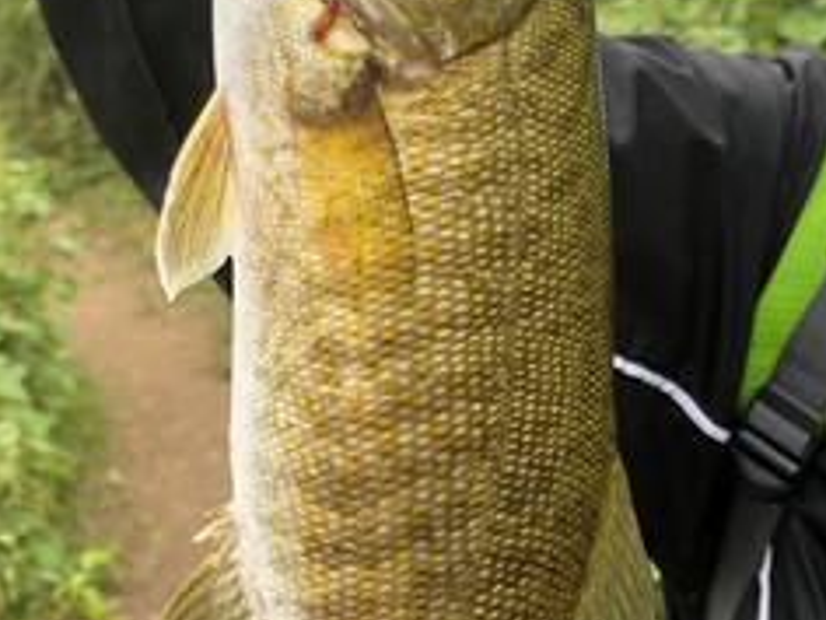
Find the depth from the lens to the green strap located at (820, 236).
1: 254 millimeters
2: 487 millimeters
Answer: 2: 487 millimeters
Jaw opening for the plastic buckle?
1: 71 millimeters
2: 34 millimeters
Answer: 2: 34 millimeters
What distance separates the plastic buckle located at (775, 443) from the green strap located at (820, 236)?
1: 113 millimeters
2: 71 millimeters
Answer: 2: 71 millimeters
